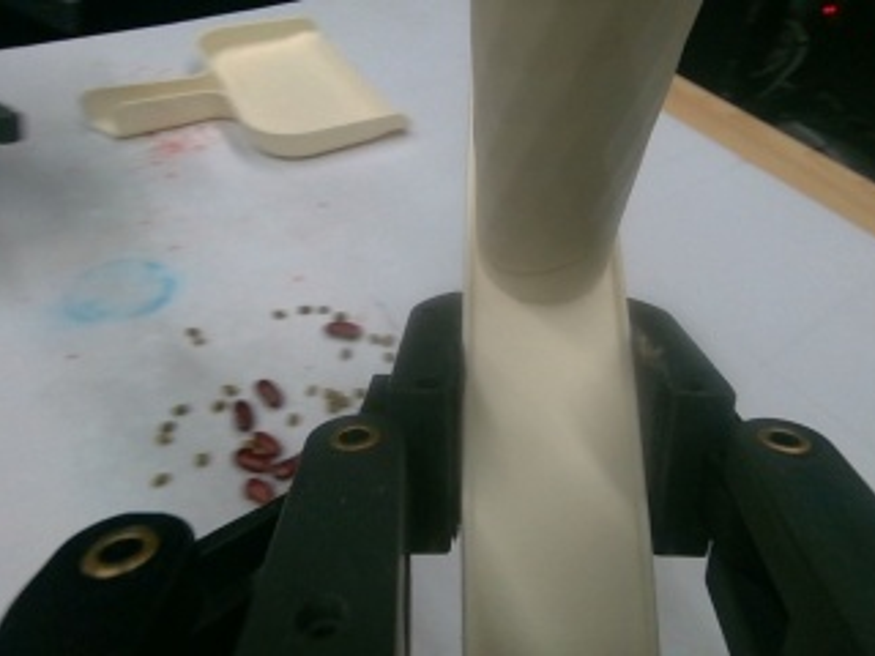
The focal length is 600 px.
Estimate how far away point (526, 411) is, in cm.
9.0
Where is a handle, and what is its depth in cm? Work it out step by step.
Position in the image: (129, 110)
Edges: (90, 116), (225, 97)
Span in pixels = sqrt((225 - 90)**2 + (116 - 97)**2) = 136 px
Physical span ~ 8.4 cm
Distance from the camera = focal length * physical span / span in pixels = 600 * 8.4 / 136 = 37.1 cm
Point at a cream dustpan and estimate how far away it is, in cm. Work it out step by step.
Position in the image: (277, 83)
Edges: (87, 117), (360, 78)
Span in pixels = sqrt((360 - 87)**2 + (117 - 78)**2) = 276 px
Physical span ~ 18.4 cm
Distance from the camera = focal length * physical span / span in pixels = 600 * 18.4 / 276 = 40.0 cm
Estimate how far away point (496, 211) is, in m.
0.093
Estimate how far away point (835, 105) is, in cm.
169.6
